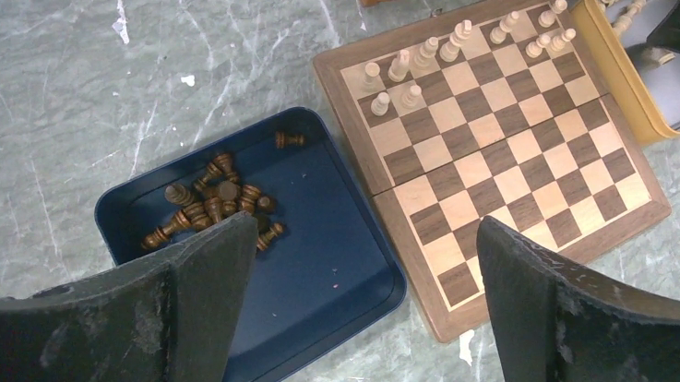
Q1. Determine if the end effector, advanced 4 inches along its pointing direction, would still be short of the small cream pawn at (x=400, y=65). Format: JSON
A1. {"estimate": true}

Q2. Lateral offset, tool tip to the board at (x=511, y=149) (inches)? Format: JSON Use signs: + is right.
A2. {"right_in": 5.2}

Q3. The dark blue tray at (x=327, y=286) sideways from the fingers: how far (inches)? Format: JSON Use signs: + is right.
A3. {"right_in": -1.7}

